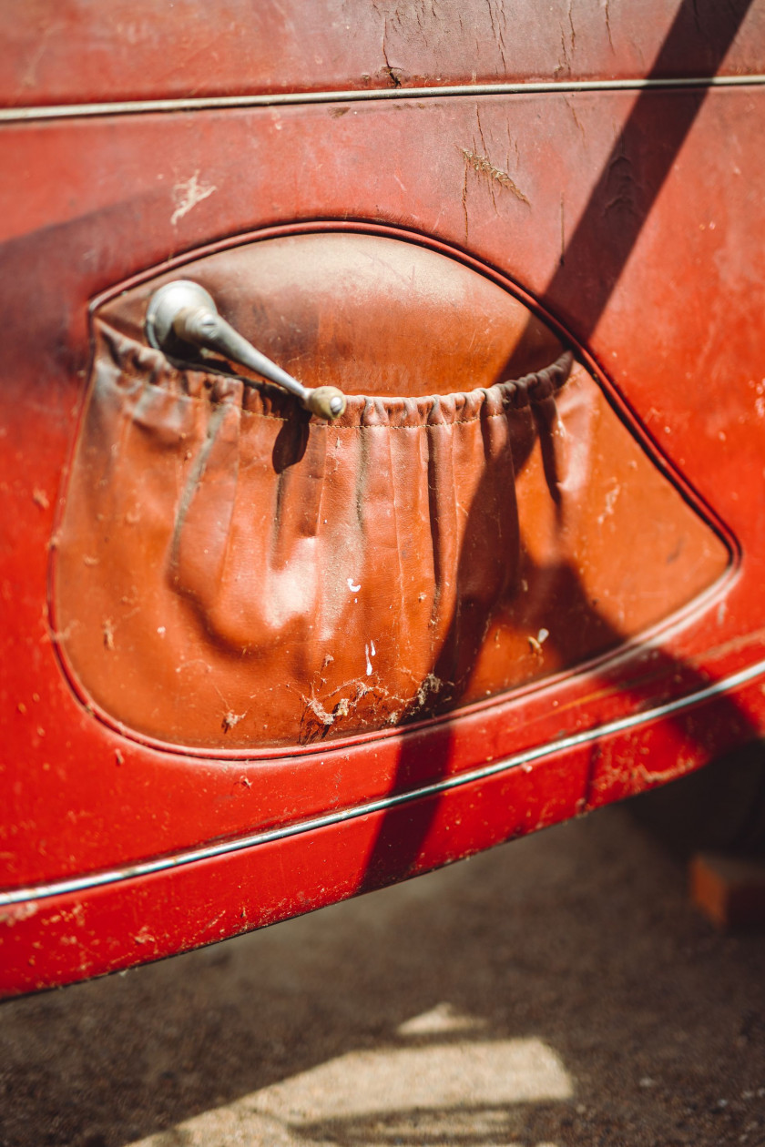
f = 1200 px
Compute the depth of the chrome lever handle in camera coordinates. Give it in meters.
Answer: approximately 0.697 meters
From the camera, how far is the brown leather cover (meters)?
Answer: approximately 0.768 meters
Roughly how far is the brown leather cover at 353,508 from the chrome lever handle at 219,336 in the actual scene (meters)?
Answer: approximately 0.142 meters
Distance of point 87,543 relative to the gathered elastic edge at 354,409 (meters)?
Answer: approximately 0.185 meters
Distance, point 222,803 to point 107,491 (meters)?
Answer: approximately 0.213 meters
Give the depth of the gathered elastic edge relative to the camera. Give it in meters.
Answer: approximately 0.757 meters
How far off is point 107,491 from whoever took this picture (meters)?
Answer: approximately 0.704 meters
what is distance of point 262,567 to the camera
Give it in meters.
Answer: approximately 0.751 meters
